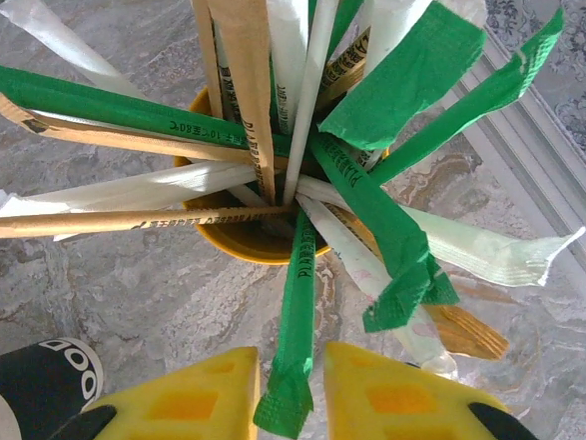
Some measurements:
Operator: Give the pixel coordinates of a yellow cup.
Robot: 253,242
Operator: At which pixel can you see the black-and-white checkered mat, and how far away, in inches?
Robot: not in this picture
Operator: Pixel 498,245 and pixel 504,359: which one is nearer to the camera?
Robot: pixel 498,245
